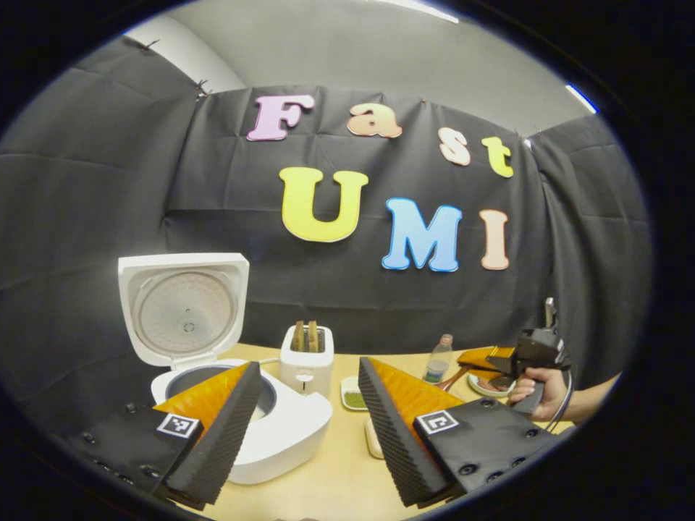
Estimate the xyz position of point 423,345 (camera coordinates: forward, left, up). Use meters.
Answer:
(0.989, -0.377, -0.446)

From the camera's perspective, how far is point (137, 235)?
2.046 ft

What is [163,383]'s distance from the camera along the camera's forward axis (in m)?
0.27

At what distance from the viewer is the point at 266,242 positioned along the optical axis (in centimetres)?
88.3

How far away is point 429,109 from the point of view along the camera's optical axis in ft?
3.13

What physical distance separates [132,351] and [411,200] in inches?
54.74

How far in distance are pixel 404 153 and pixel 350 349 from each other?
1.04 meters

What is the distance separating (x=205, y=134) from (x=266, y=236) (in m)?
0.70

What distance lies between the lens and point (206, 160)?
824 millimetres

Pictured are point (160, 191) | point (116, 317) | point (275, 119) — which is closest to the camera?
point (116, 317)

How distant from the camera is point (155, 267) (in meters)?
0.26

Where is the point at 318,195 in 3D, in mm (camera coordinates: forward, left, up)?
(915, 111, 304)

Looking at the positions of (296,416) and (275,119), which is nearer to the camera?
(296,416)

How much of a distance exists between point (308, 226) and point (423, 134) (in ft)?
2.58

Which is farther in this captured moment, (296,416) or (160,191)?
(160,191)

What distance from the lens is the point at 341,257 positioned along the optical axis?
0.93 metres

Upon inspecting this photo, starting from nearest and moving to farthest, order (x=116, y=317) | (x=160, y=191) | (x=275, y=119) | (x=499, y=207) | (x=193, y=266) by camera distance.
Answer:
(x=193, y=266), (x=116, y=317), (x=160, y=191), (x=275, y=119), (x=499, y=207)

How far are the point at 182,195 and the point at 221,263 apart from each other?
747mm

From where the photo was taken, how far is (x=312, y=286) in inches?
36.23

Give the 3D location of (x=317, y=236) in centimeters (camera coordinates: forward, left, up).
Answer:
(91.1, 11.8, 11.0)

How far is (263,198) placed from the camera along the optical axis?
0.88 m

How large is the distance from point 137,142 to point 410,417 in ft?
3.75
